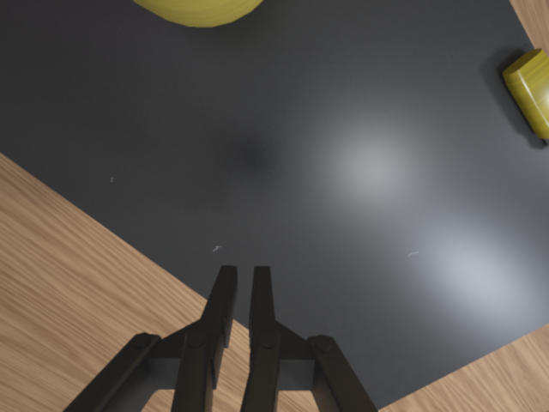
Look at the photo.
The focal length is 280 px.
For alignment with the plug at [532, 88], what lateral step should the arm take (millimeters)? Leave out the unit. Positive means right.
125

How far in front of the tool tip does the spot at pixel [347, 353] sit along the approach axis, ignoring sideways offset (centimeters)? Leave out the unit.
5.1

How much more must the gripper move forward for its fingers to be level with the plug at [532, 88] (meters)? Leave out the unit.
0.038

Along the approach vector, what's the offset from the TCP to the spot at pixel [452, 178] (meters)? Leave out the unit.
0.048

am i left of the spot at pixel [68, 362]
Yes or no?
no

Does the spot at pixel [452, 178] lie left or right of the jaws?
right

